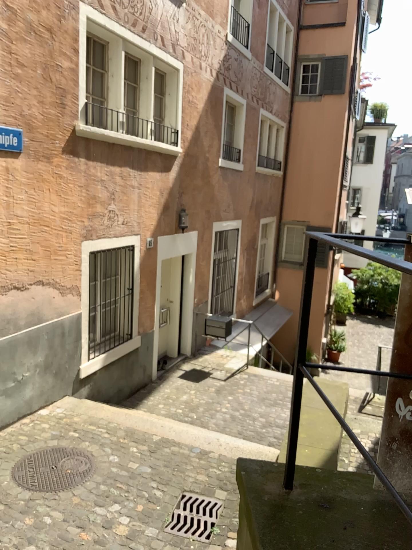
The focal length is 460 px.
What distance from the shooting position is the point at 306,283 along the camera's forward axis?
1518mm

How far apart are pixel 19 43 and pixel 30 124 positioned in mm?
722

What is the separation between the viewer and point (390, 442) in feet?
5.32

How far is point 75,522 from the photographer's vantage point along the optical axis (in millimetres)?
3432

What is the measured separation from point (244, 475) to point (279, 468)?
136 mm

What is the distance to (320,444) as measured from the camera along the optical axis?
4051 mm

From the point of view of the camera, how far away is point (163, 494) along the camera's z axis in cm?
387

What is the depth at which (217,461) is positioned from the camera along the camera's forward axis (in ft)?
14.4

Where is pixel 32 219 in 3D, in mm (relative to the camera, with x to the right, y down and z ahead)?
(-1804, -559, 4738)

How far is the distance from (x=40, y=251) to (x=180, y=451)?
253 cm

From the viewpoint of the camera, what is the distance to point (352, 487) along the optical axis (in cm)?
165

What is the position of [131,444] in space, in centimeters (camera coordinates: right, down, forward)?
(-77, 173, 464)

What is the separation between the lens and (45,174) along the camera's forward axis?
482cm

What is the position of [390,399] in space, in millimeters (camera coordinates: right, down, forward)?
(637, 437, 1590)

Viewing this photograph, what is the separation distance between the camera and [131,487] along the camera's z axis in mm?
3953
